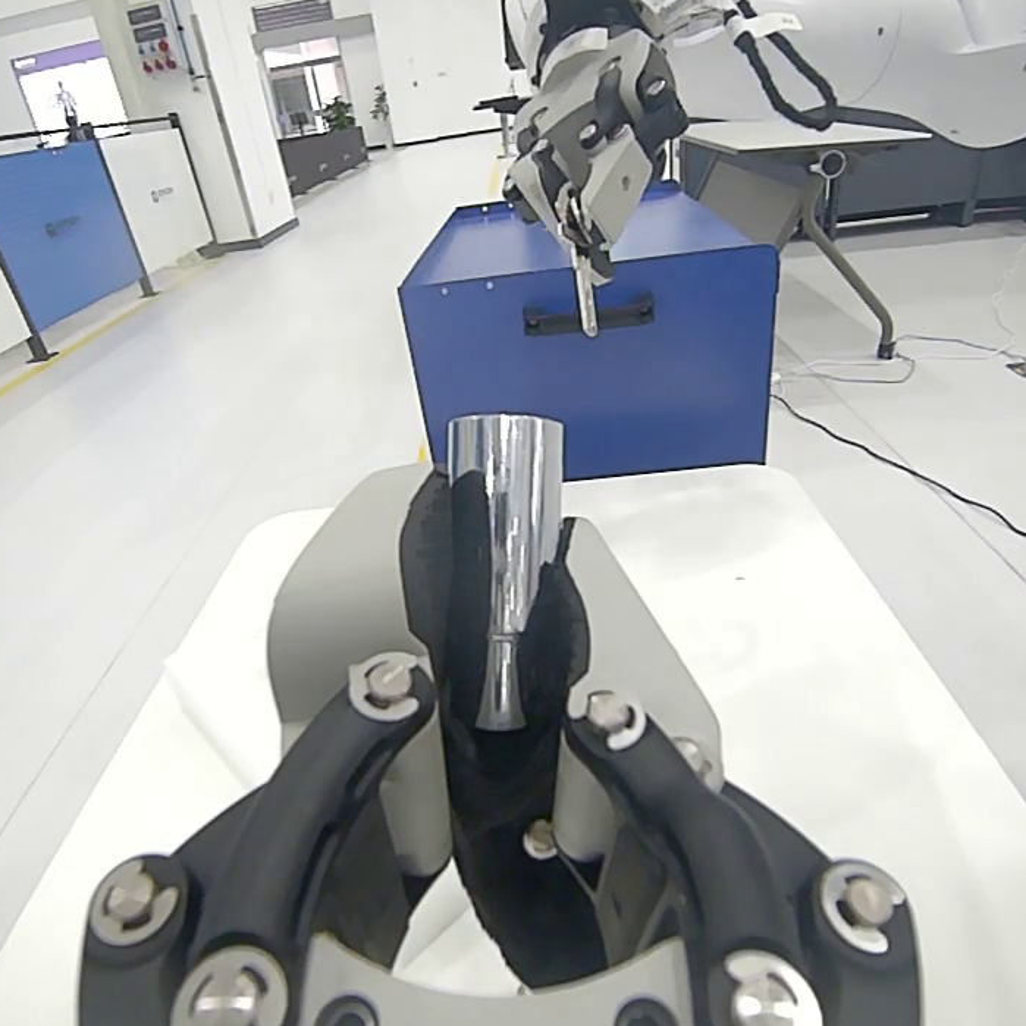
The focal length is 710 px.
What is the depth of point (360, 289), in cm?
424.9
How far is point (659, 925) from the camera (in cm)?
7.4
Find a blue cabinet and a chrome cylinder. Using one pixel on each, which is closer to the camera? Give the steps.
Blue cabinet: pixel (637, 397), depth: about 80.4 cm
Chrome cylinder: pixel (502, 513), depth: about 11.5 cm
Depths: 11.5 < 80.4
Closer to the camera: chrome cylinder
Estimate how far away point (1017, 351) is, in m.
2.462
